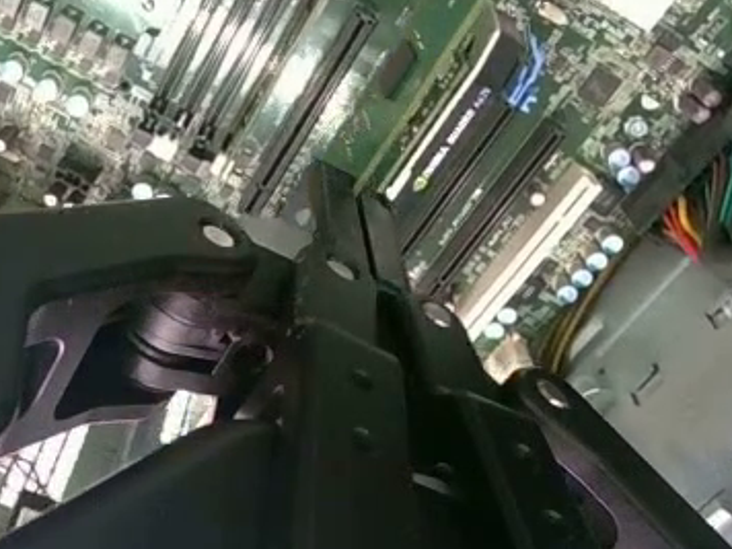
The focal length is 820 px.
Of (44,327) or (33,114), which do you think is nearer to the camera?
(44,327)

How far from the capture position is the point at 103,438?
0.883 feet

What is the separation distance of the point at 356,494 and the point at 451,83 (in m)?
0.168

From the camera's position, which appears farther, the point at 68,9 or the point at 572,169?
the point at 572,169

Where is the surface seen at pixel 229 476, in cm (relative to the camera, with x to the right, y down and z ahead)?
(-1.4, 2.0, 8.1)

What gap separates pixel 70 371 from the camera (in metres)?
0.099

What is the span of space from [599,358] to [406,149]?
0.138 metres

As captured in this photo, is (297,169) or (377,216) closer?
(377,216)

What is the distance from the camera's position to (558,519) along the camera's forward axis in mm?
90

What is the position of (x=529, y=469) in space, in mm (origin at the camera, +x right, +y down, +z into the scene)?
(19, 22, 96)

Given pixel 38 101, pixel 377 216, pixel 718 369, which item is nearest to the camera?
pixel 377 216

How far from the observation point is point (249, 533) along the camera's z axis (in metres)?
0.076

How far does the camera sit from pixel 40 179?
31.4 centimetres

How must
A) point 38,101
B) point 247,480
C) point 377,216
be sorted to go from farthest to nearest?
1. point 38,101
2. point 377,216
3. point 247,480

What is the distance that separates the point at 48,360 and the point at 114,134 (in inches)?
8.89

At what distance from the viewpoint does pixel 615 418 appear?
0.995ft

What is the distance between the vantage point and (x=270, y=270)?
0.408 ft

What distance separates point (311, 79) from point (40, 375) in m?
0.218

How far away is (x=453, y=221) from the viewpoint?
0.328 m

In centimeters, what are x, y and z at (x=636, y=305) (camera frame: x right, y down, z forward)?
(10.2, 1.2, 32.2)

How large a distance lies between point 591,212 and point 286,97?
126 millimetres

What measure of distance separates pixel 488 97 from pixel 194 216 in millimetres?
134

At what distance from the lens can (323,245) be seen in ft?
0.434
